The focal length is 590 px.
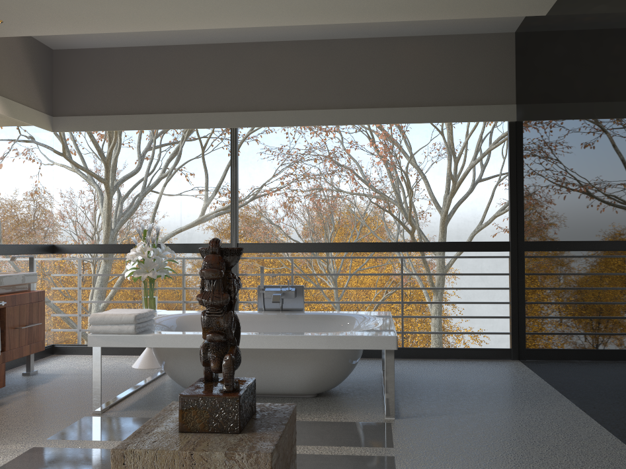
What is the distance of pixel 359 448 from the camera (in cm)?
305

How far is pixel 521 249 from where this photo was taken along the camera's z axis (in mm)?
5186

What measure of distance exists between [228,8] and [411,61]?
1924 mm

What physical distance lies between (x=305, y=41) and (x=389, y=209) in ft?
37.2

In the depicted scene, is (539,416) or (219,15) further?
(219,15)

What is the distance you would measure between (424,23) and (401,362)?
3012 mm

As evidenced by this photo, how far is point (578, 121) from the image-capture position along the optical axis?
3.73 meters

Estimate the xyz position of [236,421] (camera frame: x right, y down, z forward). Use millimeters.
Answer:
(-145, 359, 1124)

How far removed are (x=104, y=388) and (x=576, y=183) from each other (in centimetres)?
363

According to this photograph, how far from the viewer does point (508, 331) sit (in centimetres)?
707

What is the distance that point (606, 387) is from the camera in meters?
3.30

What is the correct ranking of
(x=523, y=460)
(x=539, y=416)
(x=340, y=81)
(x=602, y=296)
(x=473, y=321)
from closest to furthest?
(x=523, y=460)
(x=602, y=296)
(x=539, y=416)
(x=340, y=81)
(x=473, y=321)

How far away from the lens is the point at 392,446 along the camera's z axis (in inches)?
121

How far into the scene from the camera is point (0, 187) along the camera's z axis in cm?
691

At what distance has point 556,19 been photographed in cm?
415

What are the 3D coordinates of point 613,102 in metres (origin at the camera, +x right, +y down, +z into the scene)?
(1.64, -0.72, 3.18)

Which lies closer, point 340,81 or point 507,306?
point 340,81

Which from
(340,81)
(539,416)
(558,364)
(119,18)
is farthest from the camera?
(340,81)

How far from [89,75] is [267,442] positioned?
18.0ft

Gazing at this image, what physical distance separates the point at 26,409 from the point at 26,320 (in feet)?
2.93

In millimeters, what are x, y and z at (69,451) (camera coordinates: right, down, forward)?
(-1259, 1121, 3044)

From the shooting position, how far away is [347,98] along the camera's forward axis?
5493mm

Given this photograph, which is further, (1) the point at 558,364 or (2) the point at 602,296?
(1) the point at 558,364
